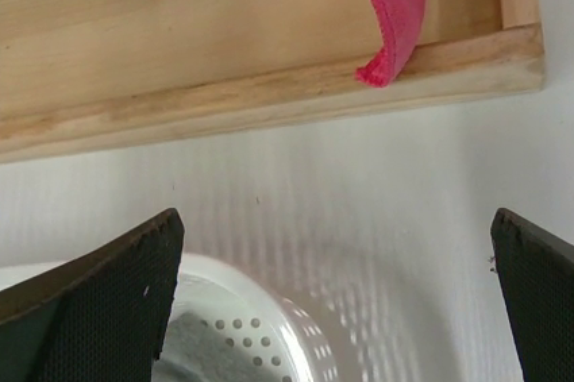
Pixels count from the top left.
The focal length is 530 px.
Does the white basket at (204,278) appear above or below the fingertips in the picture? below
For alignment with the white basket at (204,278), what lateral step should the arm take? 5.7 centimetres to the left
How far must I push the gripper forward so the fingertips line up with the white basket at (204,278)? 2.4 centimetres
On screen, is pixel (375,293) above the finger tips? no
